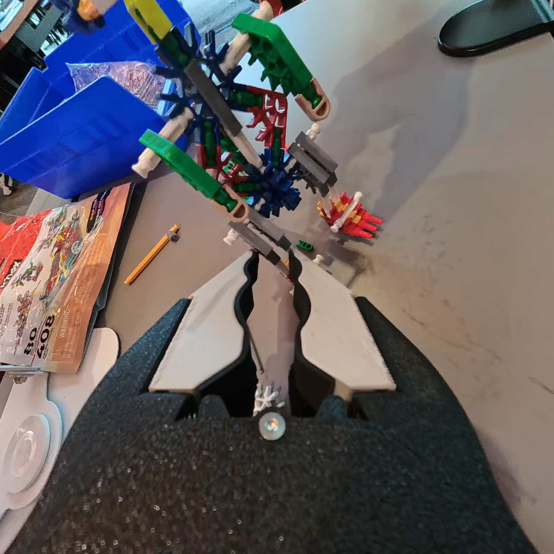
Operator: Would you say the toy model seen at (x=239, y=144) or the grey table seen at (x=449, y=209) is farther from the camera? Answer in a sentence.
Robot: That's the grey table.
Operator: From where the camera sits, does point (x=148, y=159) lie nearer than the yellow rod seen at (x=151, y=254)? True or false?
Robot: true
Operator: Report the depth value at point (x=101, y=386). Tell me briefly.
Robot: Estimated at 6.3 centimeters.
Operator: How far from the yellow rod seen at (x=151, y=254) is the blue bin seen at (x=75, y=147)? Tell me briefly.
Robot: Looks like 18.7 centimeters.
